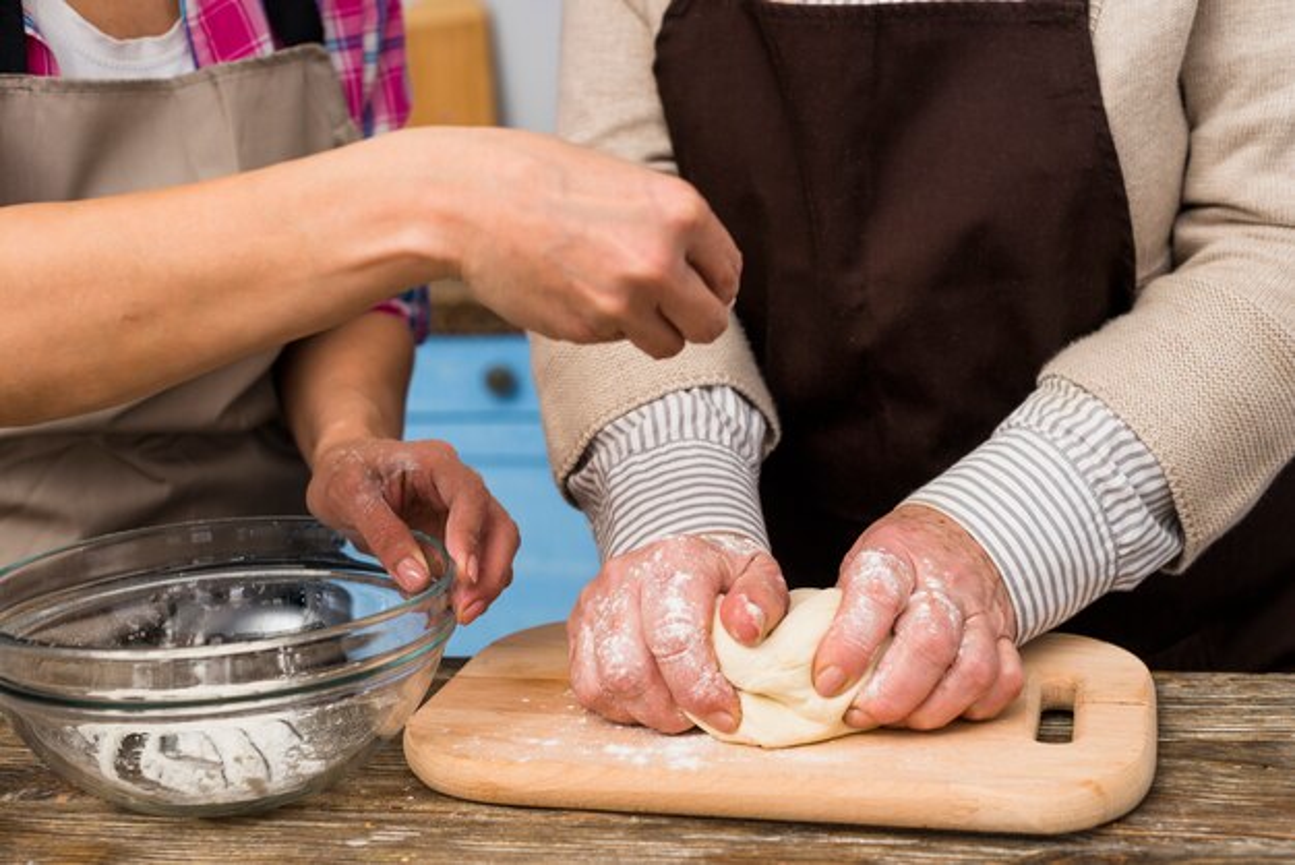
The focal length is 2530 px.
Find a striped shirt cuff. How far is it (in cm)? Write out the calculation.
Location: (1062, 505)
Edges: (994, 435), (1138, 582)
Size in the image = √((1138 - 994)² + (582 - 435)²) = 206 px
Physical size ≈ 9.5 cm
Distance from the camera = focal length · physical size / size in the image = 2530 · 9.5 / 206 = 116.7 cm
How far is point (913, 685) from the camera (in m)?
1.062
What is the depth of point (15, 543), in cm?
127.9
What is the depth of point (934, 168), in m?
1.263
